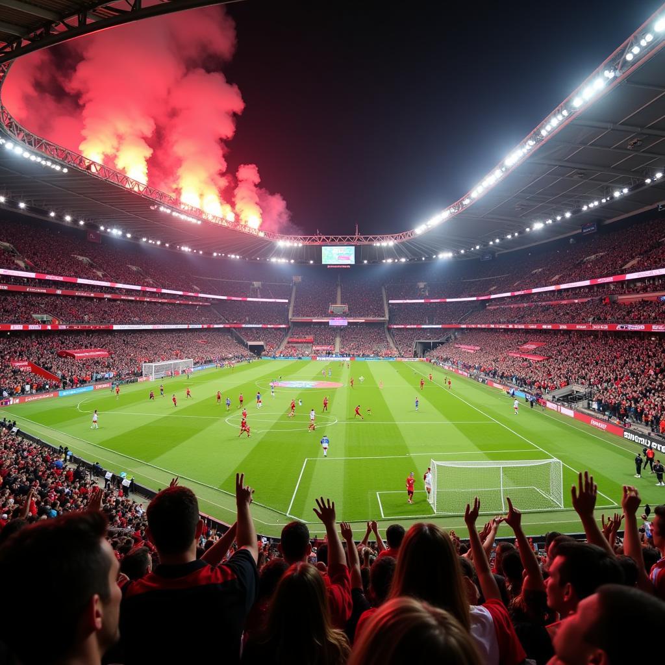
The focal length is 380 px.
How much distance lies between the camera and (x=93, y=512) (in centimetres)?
203

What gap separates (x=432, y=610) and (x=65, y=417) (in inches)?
1385

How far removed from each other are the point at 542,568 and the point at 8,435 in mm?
26350

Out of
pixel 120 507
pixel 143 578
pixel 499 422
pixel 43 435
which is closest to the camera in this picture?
pixel 143 578

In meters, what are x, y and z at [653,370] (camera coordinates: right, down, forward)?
(24.67, 2.92, 29.14)

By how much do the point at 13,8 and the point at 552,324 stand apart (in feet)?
165

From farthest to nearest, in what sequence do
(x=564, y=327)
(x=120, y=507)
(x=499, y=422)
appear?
1. (x=564, y=327)
2. (x=499, y=422)
3. (x=120, y=507)

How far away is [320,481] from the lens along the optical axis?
18.5m

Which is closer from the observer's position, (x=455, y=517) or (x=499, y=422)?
(x=455, y=517)

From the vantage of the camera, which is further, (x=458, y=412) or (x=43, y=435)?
(x=458, y=412)

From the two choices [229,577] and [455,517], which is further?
[455,517]

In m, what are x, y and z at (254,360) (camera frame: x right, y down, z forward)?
(-14.77, 5.38, 72.19)

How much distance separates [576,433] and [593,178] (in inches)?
907

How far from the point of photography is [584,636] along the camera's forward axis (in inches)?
60.5

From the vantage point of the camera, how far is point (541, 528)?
14633mm

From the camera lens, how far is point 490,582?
327 centimetres

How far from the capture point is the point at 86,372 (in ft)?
137

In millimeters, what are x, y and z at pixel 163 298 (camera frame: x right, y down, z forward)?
(-29910, -6051, 67312)

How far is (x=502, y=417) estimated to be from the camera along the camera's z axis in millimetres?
30594

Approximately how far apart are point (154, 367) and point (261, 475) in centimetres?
3427

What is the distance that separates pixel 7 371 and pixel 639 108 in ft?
175

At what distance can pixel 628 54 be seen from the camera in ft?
63.3

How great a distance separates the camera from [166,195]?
4584 centimetres
